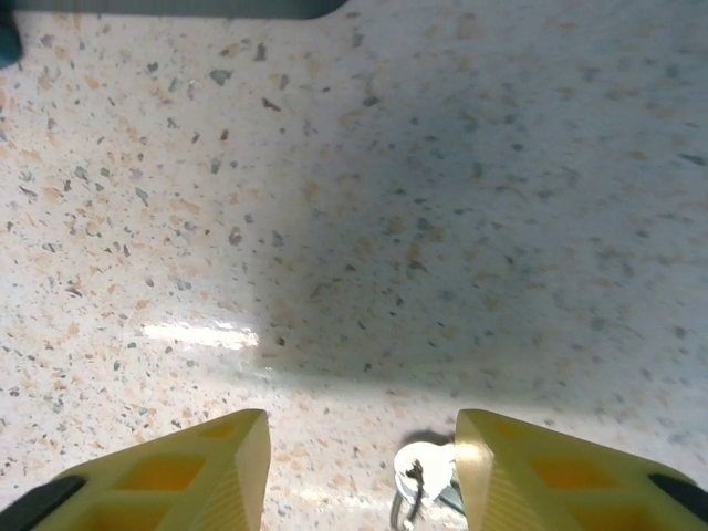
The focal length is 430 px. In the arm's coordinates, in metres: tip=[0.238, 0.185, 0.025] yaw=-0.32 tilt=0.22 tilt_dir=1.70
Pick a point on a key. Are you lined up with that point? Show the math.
Key: pixel (424, 474)
Spot straight below the gripper: (367, 392)
Error right in the picture ≈ 0.015 m
Error up in the picture ≈ -0.025 m
Picture right, in the arm's axes = (cos(yaw), sin(yaw)) = (cos(-0.32), sin(-0.32)) = (0.949, -0.315)
Picture up, in the arm's axes = (-sin(yaw), cos(yaw)) = (0.315, 0.949)
Move = error right × picture right + error up × picture up = 0.015 × (0.949, -0.315) + (-0.025) × (0.315, 0.949) = (0.006, -0.028) m
New position = tip + move = (0.238, 0.185) + (0.006, -0.028) = (0.244, 0.157) m
Distance to move = √(0.006² + (-0.028)²) = 0.029 m
Lined up (within 0.02 m)? 0.029 ≥ 0.02, so no
